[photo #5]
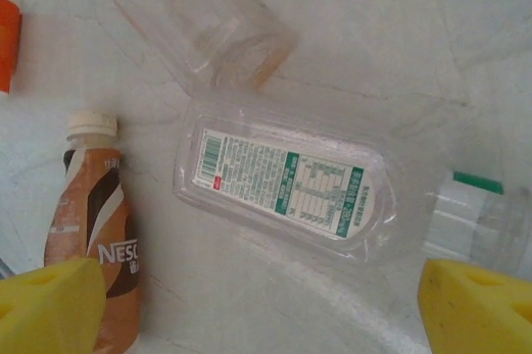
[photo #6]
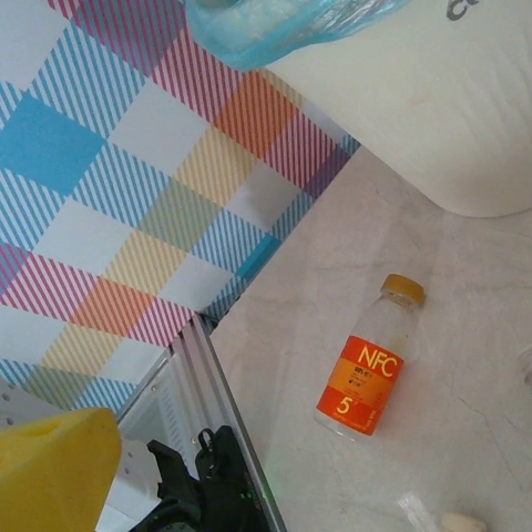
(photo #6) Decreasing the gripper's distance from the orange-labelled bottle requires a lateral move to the right.
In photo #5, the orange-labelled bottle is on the left.
